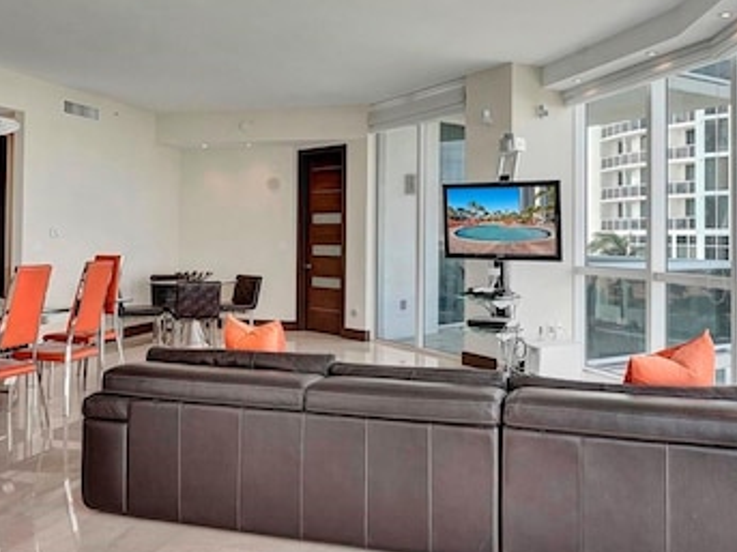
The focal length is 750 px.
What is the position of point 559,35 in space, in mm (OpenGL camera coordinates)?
(1503, 1890, -5657)

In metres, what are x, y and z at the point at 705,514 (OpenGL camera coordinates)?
(1.19, -0.84, -2.65)

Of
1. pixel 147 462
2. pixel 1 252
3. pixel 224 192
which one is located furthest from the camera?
pixel 224 192

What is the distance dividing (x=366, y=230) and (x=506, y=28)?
149 inches

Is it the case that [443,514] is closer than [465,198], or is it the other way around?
[443,514]

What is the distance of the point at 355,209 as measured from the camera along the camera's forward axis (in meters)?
9.01

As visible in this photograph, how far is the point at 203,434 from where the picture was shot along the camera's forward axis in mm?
3319

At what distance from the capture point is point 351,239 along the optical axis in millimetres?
9073

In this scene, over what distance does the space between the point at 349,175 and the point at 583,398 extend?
21.5ft

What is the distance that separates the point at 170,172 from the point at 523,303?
5.38 meters

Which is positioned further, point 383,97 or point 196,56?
point 383,97

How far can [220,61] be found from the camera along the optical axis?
21.8 ft

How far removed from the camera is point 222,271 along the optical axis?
1005 cm

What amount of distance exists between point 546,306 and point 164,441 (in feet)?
14.4

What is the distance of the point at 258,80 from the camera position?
747 centimetres

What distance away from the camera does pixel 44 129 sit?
24.8 feet

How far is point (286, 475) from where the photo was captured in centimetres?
321

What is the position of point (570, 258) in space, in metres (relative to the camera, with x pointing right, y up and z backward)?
(1.92, 0.17, -6.97)

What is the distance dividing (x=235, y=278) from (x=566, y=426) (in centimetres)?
762

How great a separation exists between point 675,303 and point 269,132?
5.33m

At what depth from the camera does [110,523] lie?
347 centimetres

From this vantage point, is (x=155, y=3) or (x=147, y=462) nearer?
(x=147, y=462)

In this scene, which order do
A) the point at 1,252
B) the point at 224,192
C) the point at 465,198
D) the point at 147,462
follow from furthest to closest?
the point at 224,192 > the point at 1,252 > the point at 465,198 > the point at 147,462
